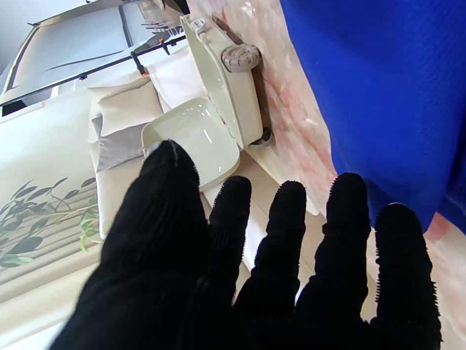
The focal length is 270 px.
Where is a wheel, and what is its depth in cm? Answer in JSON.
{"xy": [242, 55], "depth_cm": 40.6}
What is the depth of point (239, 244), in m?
0.127
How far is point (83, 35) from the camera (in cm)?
208.4
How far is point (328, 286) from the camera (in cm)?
10.1
